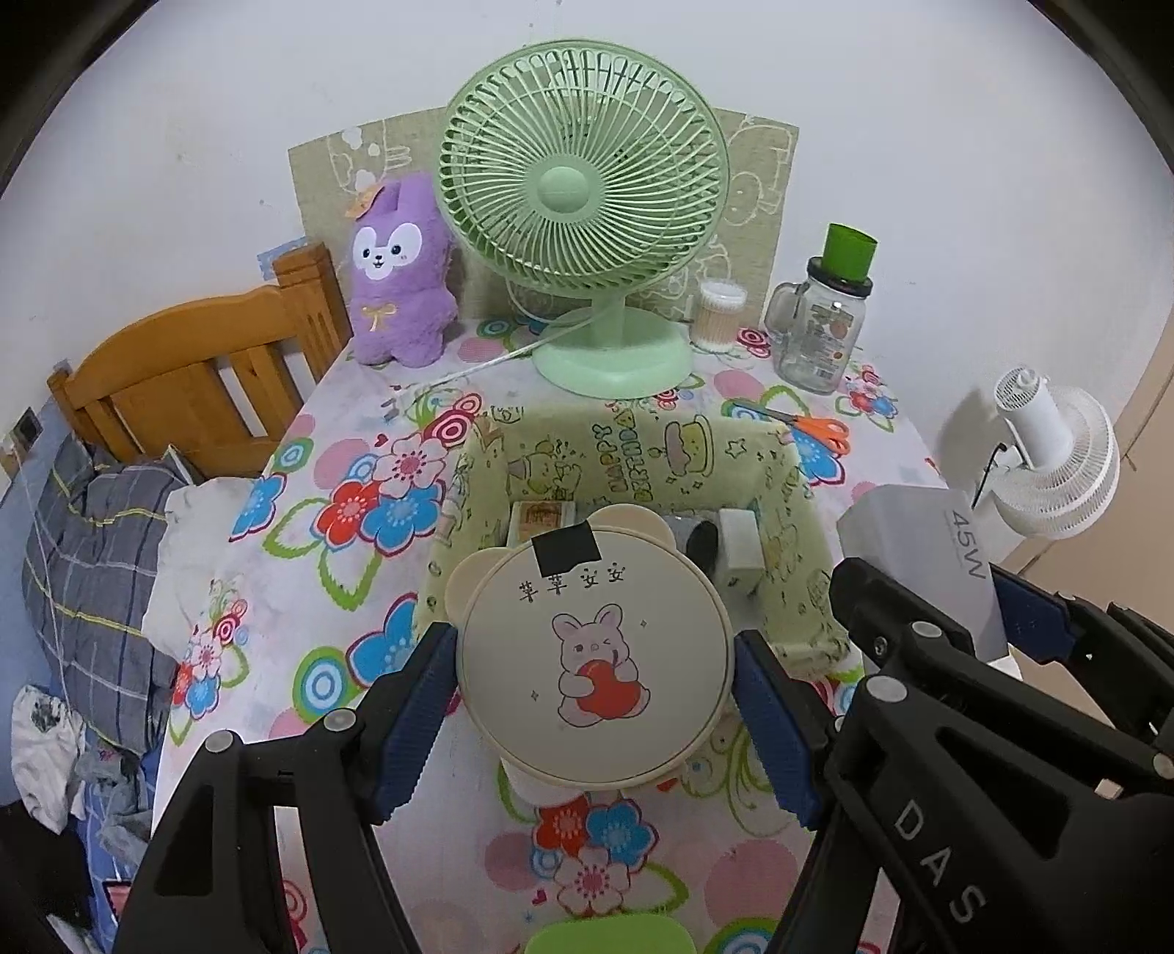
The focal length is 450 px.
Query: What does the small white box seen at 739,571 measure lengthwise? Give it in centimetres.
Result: about 5cm
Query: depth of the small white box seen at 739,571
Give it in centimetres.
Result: about 27cm
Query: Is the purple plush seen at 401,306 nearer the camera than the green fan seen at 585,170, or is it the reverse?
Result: the green fan
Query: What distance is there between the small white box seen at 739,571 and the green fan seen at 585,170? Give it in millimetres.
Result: about 274mm
